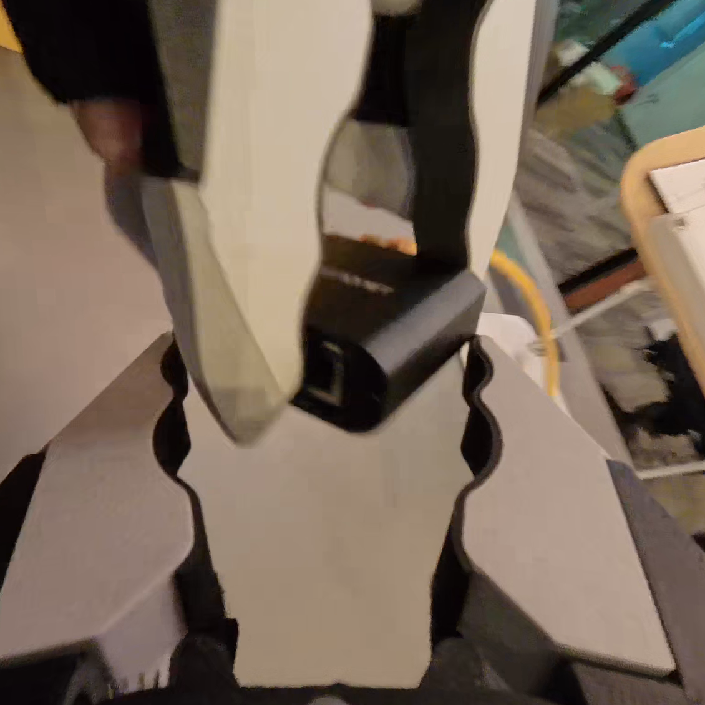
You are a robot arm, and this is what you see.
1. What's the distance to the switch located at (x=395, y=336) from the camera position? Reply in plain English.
About 9.7 centimetres.
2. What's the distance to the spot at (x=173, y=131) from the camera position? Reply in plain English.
About 6.5 centimetres.
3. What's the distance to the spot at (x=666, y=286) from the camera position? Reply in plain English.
About 38.1 centimetres.
